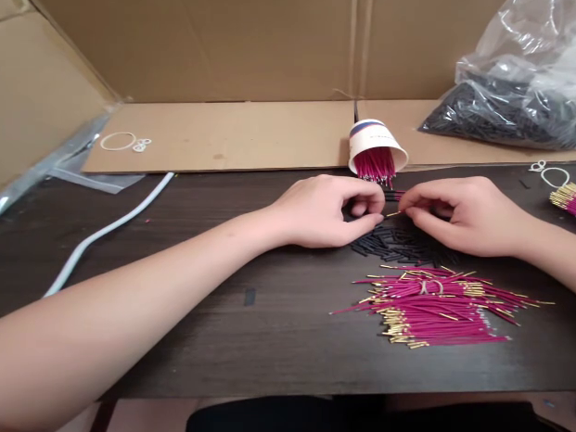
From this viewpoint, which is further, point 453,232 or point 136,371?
point 136,371

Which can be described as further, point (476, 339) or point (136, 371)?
point (136, 371)

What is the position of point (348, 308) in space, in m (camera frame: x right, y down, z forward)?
(0.059, 0.114, 0.283)

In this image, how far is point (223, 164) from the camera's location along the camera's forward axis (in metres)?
0.420

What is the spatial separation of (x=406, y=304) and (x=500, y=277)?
0.108m

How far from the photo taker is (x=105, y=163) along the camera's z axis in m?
0.448

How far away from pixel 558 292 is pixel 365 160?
0.284m

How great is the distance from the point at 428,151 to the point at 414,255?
0.707 ft

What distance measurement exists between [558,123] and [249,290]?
452mm

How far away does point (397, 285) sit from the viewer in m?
0.272

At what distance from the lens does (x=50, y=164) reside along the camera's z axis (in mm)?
475

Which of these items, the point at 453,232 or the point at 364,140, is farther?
the point at 364,140

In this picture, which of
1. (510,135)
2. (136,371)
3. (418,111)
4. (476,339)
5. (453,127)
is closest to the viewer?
(476,339)

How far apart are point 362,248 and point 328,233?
2.30 inches

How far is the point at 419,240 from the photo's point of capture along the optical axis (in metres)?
0.305

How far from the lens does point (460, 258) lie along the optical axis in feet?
0.946

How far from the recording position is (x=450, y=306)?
25.6 centimetres

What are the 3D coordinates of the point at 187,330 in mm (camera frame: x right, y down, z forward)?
(-83, 132, 302)

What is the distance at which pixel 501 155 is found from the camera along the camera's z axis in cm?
36.6

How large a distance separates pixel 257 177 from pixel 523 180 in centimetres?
36.7

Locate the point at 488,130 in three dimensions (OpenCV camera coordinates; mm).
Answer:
(275, -154, 345)

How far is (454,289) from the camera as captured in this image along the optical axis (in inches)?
10.24

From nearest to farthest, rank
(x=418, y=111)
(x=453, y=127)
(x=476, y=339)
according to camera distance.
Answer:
(x=476, y=339)
(x=453, y=127)
(x=418, y=111)
